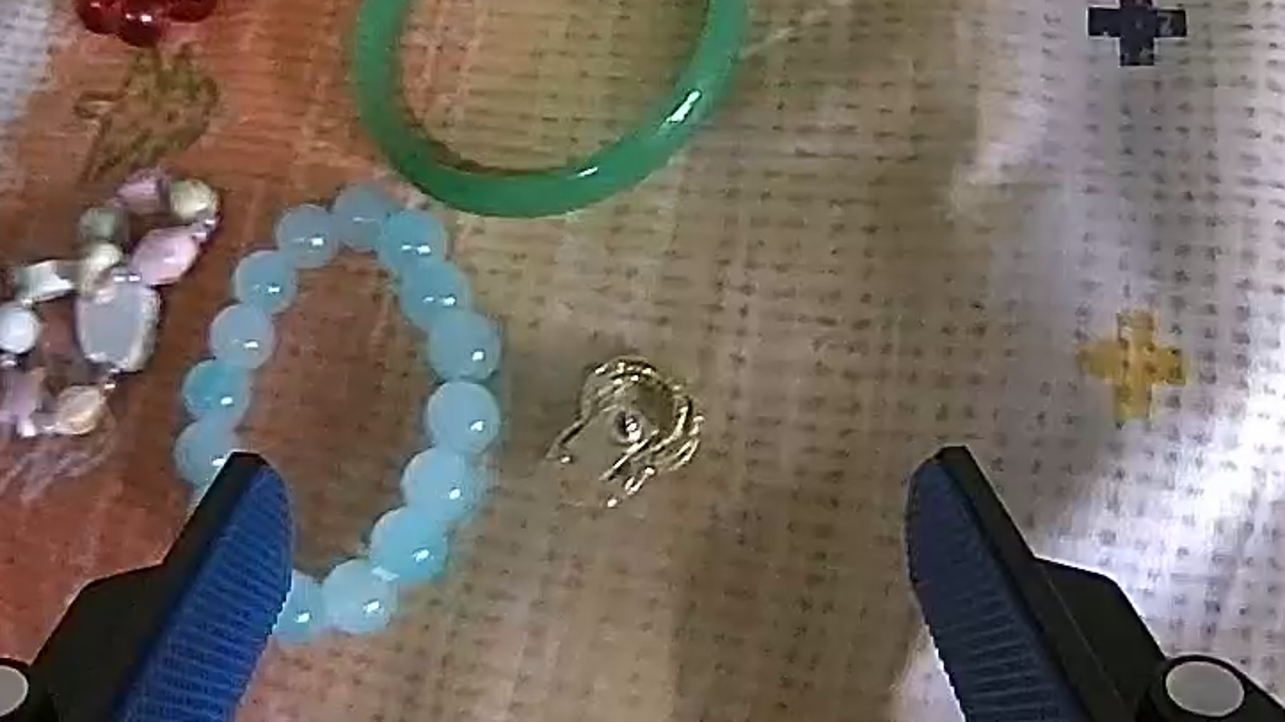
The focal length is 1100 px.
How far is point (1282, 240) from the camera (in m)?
0.142
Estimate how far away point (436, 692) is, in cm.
15.3
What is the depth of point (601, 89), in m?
0.187
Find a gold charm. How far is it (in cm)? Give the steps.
Location: (624, 427)
Endpoints: (594, 473), (671, 378)
Size in pixels = sqrt((671 - 594)^2 + (473 - 378)^2) = 122 px
True size ≈ 1.9 cm
Distance = focal length * true size / size in pixels = 1100 * 1.9 / 122 = 17.1 cm
